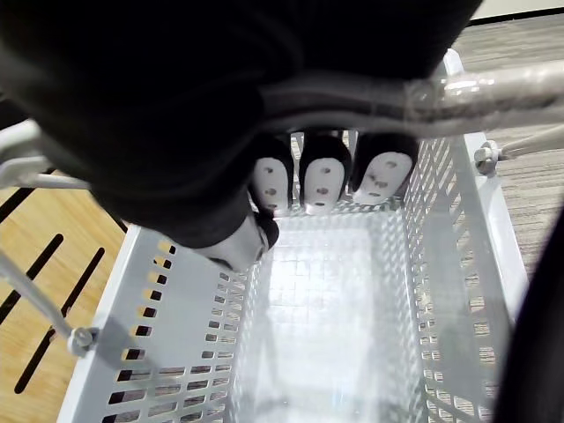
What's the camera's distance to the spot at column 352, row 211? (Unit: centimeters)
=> 38.1 centimeters
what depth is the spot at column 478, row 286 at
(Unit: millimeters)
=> 137 millimeters
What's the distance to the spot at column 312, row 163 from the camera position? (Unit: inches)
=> 3.4 inches
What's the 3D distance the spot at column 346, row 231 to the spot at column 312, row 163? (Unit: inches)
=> 11.8 inches
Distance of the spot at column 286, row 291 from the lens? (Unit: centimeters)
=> 35.6 centimeters
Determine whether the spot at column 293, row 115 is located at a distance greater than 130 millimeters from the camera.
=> No
